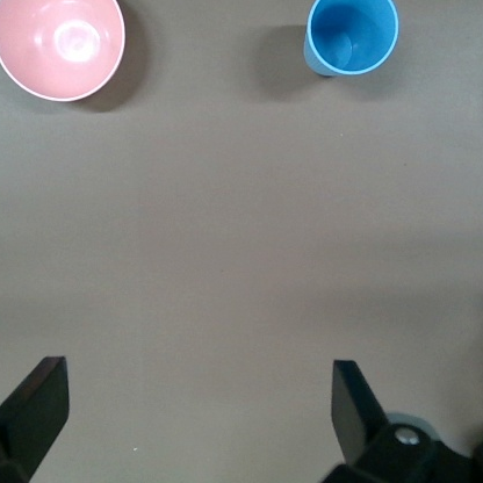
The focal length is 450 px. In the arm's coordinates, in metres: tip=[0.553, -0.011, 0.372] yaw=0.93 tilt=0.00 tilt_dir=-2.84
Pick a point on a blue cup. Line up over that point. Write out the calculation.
Blue cup: pixel (353, 17)
Spot straight below the gripper: (222, 220)
Offset right in the picture ~ 0.139 m
Offset up in the picture ~ 0.216 m
Picture right, in the arm's axes = (cos(yaw), sin(yaw)) = (cos(0.93), sin(0.93)) = (0.598, 0.802)
Picture up, in the arm's axes = (-sin(yaw), cos(yaw)) = (-0.802, 0.598)
Move = offset right * picture right + offset up * picture up = 0.139 * (0.598, 0.802) + 0.216 * (-0.802, 0.598) = (-0.090, 0.241) m
New position = tip + move = (0.553, -0.011) + (-0.090, 0.241) = (0.463, 0.230) m
Length of the move = sqrt((-0.090)**2 + 0.241**2) = 0.257 m
Already lined up (within 0.02 m)? 0.257 >= 0.02, so no
